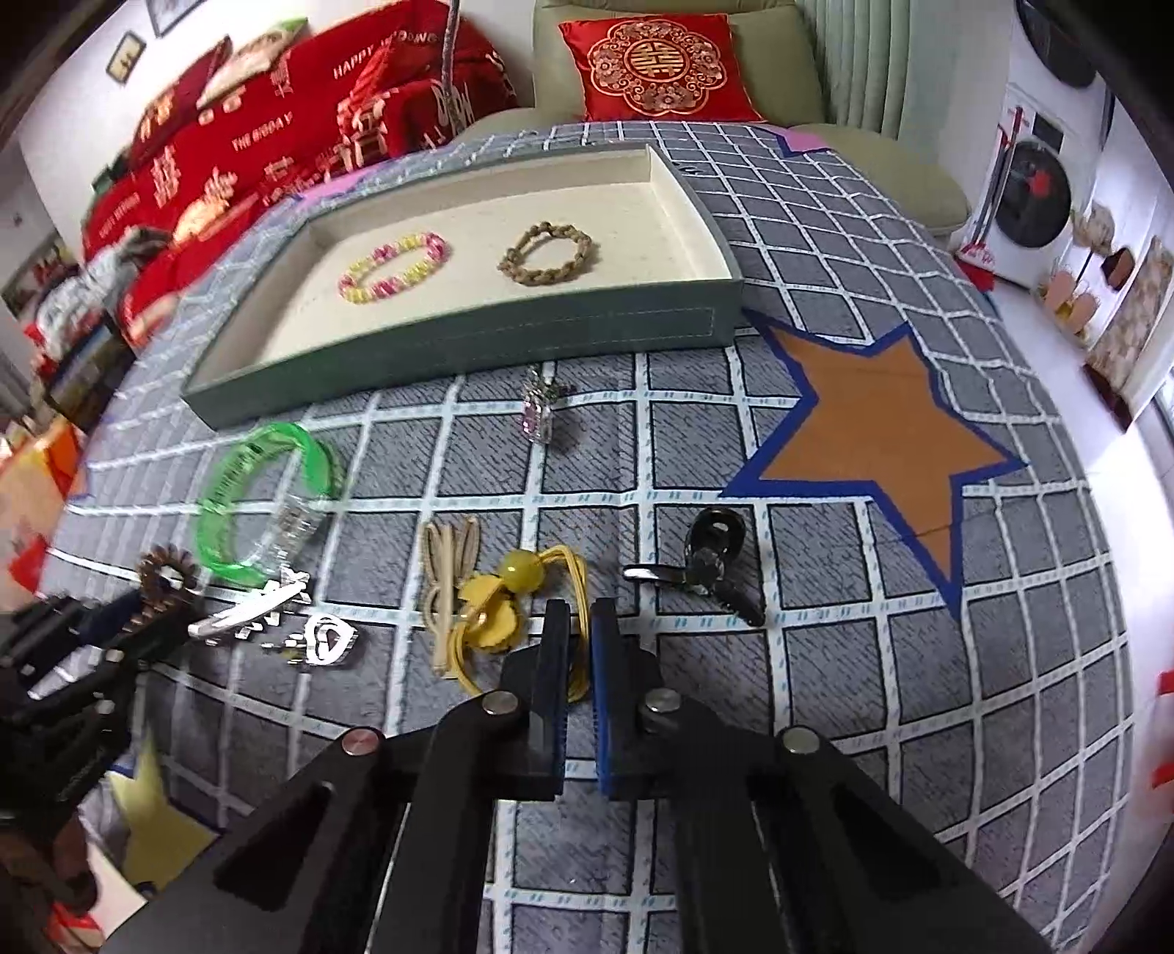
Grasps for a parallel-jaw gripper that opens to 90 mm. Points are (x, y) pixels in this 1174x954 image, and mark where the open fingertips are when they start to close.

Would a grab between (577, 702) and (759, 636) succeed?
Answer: No

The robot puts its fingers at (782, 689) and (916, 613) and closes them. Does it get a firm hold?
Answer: No

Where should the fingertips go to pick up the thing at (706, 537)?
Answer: [[663, 676], [742, 476]]

